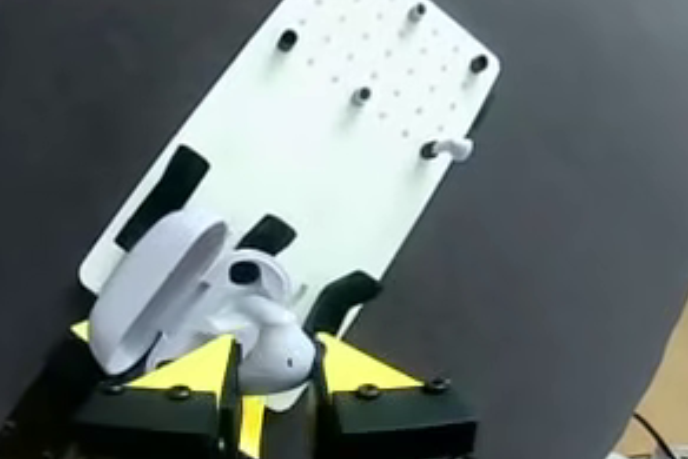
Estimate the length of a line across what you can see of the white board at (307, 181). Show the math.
True size ≈ 15.6 cm
Edge pixels: (204, 100), (394, 250)
Apparent size = √((394 - 204)² + (250 - 100)²) = 242 px
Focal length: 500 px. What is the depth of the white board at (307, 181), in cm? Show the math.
Distance from the camera = focal length · true size / apparent size = 500 · 15.6 / 242 = 32.2 cm
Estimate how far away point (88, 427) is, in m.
0.07
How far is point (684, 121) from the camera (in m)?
0.41
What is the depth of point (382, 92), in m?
0.33
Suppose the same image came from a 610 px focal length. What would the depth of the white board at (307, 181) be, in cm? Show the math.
Distance from the camera = focal length · true size / apparent size = 610 · 15.6 / 242 = 39.3 cm
